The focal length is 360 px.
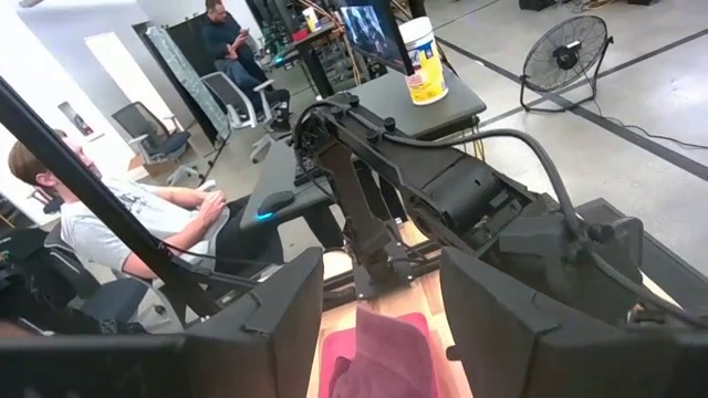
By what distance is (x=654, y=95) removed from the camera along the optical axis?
227.2 centimetres

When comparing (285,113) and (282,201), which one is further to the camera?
(285,113)

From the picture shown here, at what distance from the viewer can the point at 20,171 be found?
126.6 cm

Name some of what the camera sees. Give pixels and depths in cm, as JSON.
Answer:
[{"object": "seated person", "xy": [97, 234], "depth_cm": 126.3}]

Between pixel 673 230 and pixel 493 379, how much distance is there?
1.986 meters

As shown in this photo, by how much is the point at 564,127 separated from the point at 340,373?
2438 mm

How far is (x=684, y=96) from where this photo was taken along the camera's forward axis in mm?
2153

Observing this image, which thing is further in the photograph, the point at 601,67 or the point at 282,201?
the point at 601,67

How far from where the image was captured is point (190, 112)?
16.540 ft

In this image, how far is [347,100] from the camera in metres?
0.423

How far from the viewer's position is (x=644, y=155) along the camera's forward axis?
1.911 m

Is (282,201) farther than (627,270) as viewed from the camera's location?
Yes

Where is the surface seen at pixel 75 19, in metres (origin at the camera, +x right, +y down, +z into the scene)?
(-3.308, -2.201, 4.283)

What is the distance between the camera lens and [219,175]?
169.79 inches

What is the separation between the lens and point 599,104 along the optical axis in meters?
2.426

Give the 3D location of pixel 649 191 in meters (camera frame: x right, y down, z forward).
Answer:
(1.452, -0.048, 1.718)

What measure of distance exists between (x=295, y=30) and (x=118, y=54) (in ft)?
8.401

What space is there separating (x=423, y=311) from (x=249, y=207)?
2.254ft
